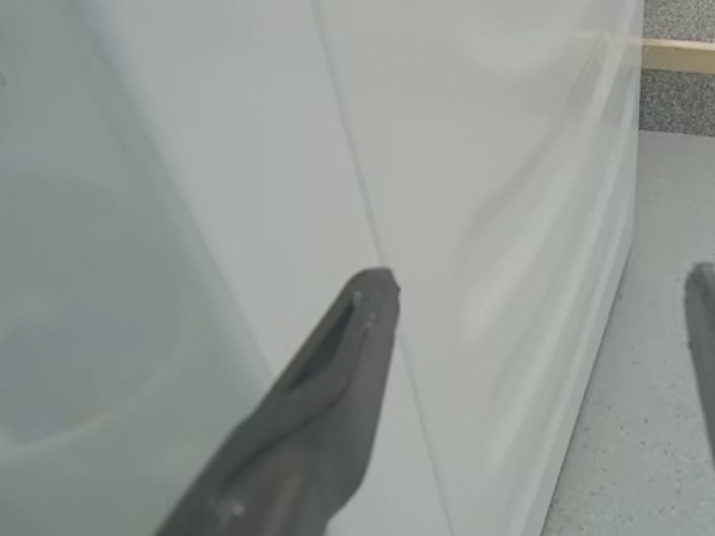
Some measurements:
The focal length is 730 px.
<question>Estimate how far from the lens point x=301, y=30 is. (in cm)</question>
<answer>15.5</answer>
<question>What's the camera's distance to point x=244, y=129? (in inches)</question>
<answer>5.9</answer>
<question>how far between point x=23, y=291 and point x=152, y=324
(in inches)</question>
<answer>1.4</answer>
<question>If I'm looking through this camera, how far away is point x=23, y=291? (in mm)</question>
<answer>190</answer>
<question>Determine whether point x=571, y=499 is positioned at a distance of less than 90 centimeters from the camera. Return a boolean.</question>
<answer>True</answer>
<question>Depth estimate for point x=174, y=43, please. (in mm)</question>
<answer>128</answer>
